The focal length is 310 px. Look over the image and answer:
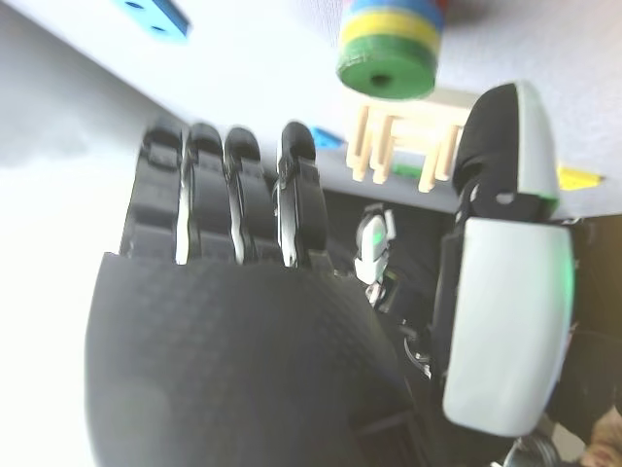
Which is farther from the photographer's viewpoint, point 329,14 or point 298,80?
point 298,80

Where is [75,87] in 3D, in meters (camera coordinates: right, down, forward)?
(-0.201, -0.138, 0.248)

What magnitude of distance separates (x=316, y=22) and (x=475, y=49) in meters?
0.080

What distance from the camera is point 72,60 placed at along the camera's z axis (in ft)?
0.777

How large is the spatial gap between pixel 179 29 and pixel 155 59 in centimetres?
8.0

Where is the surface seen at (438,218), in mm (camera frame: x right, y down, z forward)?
(268, -69, 655)

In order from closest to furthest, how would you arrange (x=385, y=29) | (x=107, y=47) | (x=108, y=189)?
(x=385, y=29)
(x=107, y=47)
(x=108, y=189)

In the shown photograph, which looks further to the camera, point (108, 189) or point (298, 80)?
point (108, 189)

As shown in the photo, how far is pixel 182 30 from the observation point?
0.555ft

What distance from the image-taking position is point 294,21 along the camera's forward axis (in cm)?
15.5

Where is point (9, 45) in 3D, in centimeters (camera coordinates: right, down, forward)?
(-21.3, -14.4, 19.9)

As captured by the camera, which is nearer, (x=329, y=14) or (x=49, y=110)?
(x=329, y=14)

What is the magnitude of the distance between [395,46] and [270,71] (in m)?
0.128

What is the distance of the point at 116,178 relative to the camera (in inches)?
12.34

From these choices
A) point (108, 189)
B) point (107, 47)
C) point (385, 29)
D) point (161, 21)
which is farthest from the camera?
point (108, 189)

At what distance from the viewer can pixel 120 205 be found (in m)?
0.327

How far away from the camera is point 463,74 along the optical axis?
168 millimetres

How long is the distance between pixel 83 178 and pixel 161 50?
0.151 metres

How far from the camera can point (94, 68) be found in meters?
0.256

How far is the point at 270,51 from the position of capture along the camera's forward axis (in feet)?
0.613

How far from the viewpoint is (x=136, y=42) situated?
8.18 inches

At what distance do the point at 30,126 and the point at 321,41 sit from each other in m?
0.238

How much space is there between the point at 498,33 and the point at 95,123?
0.319m
